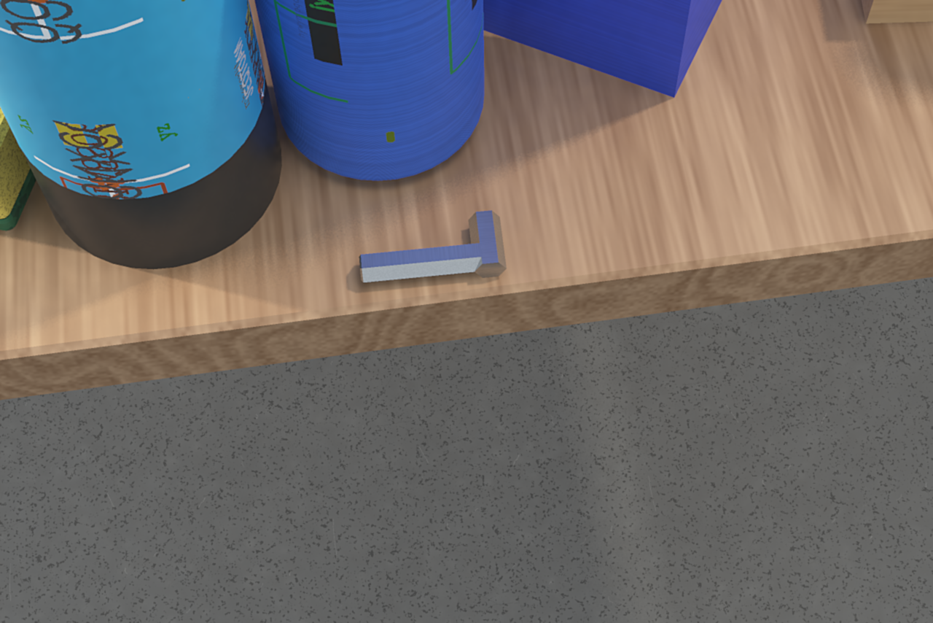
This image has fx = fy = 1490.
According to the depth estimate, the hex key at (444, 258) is 0.45 m from the camera.
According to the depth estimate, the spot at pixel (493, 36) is 0.50 m from the camera.
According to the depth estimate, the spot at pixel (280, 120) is 0.49 m from the camera.
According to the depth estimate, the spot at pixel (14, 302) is 0.46 m from the camera.
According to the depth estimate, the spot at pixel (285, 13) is 0.41 m from the camera.
